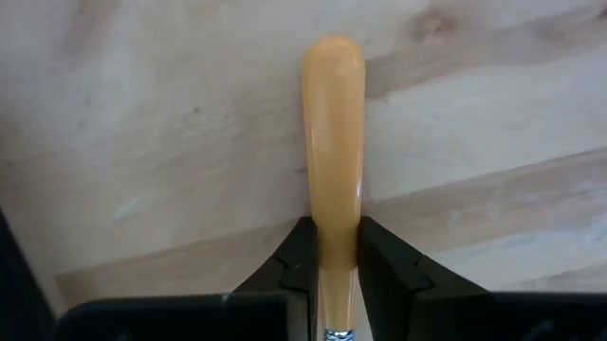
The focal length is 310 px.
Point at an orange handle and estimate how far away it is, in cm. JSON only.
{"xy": [334, 61], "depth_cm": 8.6}
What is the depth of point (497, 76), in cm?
9.5
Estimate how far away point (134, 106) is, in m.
0.096
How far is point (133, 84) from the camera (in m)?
0.095
